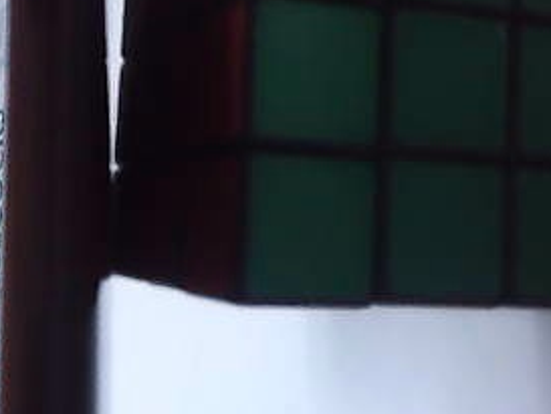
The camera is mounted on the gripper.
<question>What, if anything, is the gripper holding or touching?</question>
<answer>Can't tell from this view</answer>
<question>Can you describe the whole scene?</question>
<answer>A dark object with a grid of green squares, probably a puzzle cube, fills the upper right, with a very dark reddish side to its left. Below it is a bright white area that looks like a surface. A dark vertical band runs along the left, with a thin sliver of white light near the top.</answer>
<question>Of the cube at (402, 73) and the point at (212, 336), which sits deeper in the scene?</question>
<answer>The point at (212, 336)</answer>
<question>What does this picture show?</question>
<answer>It shows a blurry close-up of what looks like a puzzle cube with green squares divided by dark lines, above a bright white area.</answer>
